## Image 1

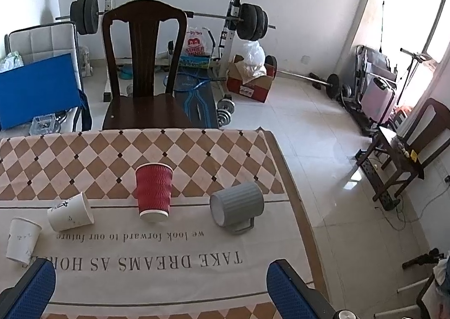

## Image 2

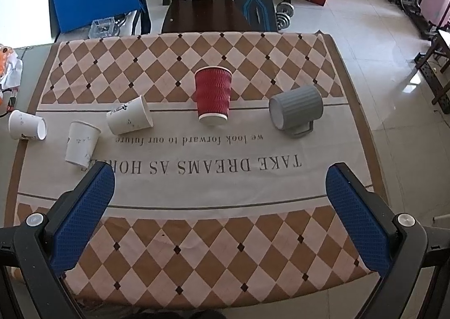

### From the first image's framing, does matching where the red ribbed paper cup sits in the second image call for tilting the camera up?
No.

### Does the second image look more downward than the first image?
Yes.

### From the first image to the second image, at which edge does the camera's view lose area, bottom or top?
Top.

